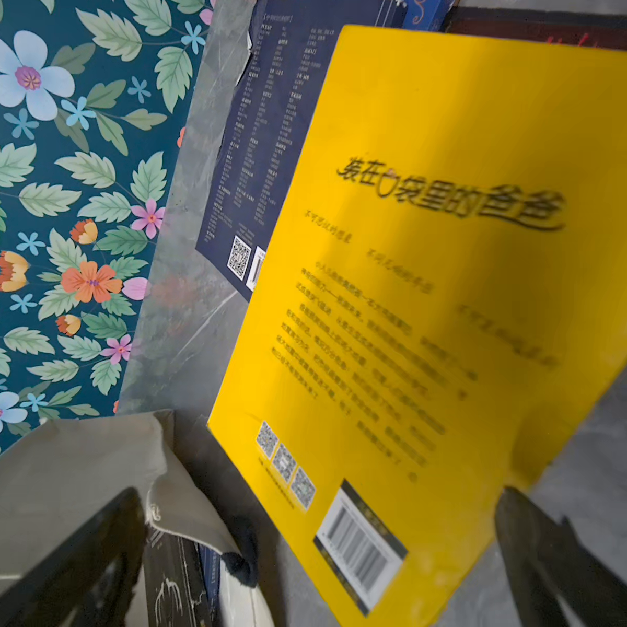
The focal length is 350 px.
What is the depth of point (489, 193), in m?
0.110
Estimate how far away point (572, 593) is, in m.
0.064
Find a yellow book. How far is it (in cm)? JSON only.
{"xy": [519, 188], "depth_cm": 10.5}
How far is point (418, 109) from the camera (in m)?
0.126
